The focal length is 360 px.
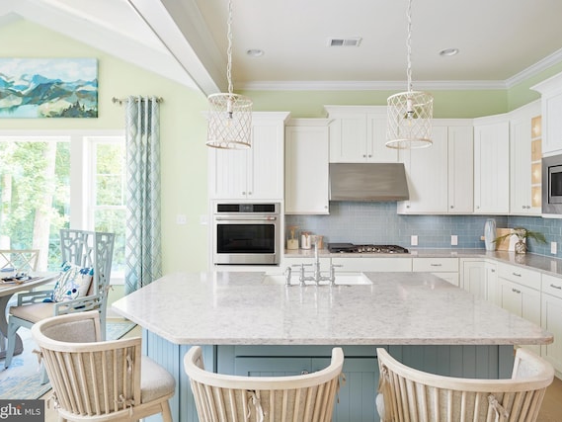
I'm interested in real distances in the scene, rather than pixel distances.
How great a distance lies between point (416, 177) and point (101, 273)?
11.1 feet

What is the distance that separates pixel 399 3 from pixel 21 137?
4.61 metres

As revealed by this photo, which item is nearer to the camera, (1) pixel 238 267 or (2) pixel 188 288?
(2) pixel 188 288

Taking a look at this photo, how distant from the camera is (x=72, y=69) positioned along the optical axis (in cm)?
450

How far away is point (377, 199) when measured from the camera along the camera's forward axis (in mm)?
4030

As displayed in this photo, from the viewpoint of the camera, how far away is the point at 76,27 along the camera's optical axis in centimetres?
440

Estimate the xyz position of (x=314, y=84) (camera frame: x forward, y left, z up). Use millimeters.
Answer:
(4396, -408, 1527)

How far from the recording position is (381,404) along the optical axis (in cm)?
131

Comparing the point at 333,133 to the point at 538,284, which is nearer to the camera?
the point at 538,284

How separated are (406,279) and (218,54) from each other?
9.00 feet

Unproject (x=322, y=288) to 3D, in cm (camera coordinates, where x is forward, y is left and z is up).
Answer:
(223, -26, -47)

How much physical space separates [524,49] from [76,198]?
5215mm

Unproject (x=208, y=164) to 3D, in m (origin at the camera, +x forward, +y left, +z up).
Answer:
(4.02, 0.79, 0.51)

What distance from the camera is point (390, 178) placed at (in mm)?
4037

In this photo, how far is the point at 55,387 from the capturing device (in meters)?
1.42

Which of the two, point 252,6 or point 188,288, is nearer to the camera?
point 188,288

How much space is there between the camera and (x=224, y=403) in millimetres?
1073

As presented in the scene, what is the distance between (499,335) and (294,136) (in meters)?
3.11

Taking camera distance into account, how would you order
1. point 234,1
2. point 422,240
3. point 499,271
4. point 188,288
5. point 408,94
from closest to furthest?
point 408,94 → point 188,288 → point 234,1 → point 499,271 → point 422,240

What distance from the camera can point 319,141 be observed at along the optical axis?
13.5 ft

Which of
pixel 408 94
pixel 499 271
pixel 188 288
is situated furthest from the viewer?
pixel 499 271

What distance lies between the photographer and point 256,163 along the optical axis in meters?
3.97

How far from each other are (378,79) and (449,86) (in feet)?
2.93
